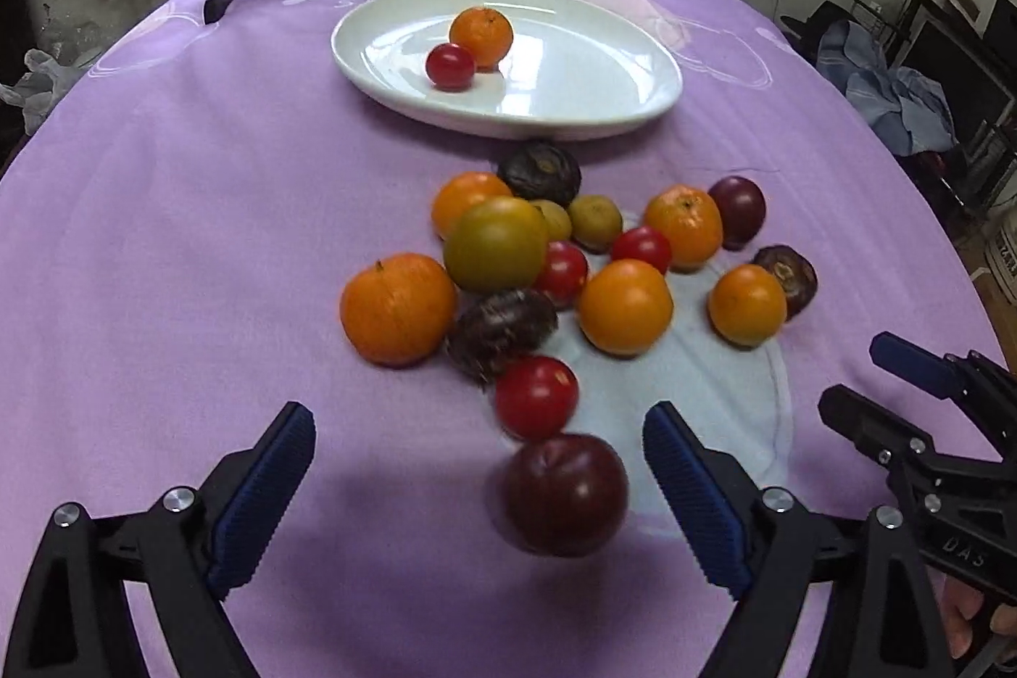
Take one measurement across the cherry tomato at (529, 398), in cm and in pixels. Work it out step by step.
True size: about 2.9 cm
Opposite edges: (494, 398), (578, 398)
Apparent size = 578 - 494 = 84 px
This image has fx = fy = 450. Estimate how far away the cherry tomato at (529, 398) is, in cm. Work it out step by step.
Depth = focal length * true size / apparent size = 450 * 2.9 / 84 = 15.5 cm
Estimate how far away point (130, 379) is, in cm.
15.0
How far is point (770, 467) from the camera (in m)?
0.154
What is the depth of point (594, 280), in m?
0.171
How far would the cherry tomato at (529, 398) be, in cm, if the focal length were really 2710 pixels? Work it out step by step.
Depth = focal length * true size / apparent size = 2710 * 2.9 / 84 = 93.6 cm
